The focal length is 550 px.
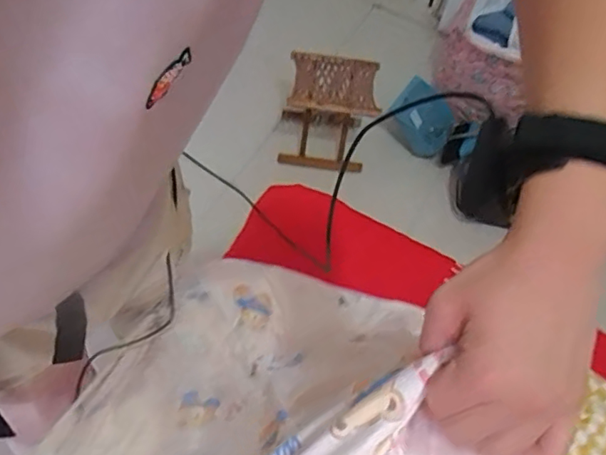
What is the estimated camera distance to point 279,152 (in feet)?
6.35

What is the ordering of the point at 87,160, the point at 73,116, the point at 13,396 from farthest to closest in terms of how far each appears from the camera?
the point at 13,396, the point at 87,160, the point at 73,116

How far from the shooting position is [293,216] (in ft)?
4.25

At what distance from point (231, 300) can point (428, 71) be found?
162.5cm

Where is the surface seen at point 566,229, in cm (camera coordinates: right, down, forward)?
(14.9, 0.1, 31.0)

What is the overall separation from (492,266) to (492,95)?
167.1 cm

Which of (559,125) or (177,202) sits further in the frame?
(177,202)

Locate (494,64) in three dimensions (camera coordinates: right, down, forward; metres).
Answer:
(0.634, -0.540, 1.797)

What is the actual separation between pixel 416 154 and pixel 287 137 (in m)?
0.47

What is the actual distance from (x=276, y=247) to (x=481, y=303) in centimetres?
89.3

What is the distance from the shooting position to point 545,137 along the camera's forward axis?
1.086 ft

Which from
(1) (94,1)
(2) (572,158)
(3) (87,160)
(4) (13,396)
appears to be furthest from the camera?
(4) (13,396)

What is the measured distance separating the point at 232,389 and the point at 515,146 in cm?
63.7

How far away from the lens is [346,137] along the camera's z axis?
76.30 inches

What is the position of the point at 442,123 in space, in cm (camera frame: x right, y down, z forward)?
(50.0, -37.2, 195.0)

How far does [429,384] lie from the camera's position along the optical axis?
0.33m

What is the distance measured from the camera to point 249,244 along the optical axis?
3.963ft

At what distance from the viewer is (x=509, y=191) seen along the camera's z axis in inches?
14.07

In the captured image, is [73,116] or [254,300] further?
[254,300]

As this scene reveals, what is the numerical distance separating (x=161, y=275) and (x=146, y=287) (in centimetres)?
2.7

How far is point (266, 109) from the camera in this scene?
2026 millimetres

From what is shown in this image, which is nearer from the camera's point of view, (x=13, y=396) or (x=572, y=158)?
(x=572, y=158)

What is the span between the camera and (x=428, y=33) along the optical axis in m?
2.26
